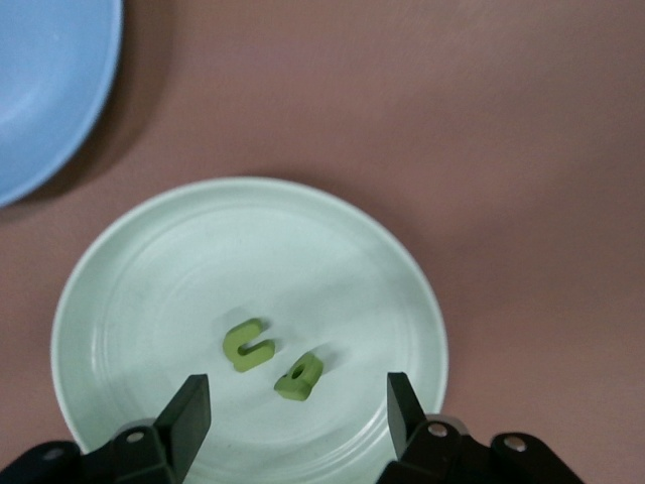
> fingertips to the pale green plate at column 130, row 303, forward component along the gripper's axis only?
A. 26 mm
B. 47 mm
B
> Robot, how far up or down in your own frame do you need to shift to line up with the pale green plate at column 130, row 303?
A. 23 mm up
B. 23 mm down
A
